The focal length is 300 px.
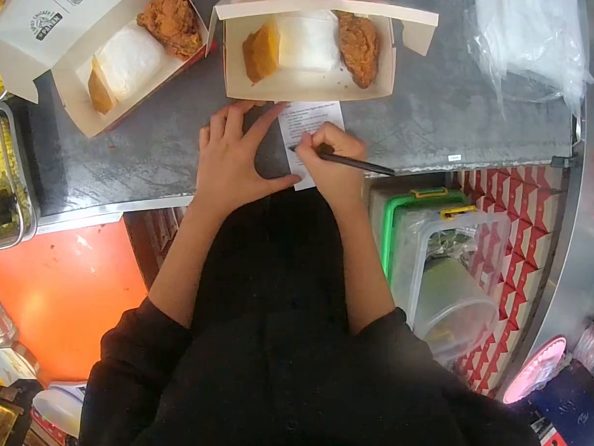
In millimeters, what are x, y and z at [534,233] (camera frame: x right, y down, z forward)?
(708, 35, 685)

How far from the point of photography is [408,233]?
911 millimetres

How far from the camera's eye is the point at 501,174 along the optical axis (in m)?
0.813

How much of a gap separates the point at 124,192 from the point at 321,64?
29.9 centimetres

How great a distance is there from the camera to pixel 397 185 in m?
1.204

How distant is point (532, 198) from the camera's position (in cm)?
68.1

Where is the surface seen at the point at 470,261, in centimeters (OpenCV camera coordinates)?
(67.2, 15.3, 102.1)

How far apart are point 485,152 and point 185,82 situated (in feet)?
1.466

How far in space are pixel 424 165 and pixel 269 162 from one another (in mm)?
218

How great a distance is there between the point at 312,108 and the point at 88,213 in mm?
346

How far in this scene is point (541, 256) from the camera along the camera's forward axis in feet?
2.178

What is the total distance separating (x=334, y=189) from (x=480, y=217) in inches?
27.17

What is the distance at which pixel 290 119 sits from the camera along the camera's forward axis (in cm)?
35.2

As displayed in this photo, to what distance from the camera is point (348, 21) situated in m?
0.273

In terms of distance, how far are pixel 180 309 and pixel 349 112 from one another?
12.13 inches

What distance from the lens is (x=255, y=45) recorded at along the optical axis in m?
0.292

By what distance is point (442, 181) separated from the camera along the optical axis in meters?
1.167

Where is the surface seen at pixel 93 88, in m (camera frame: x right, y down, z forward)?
(-0.252, -0.164, 0.280)
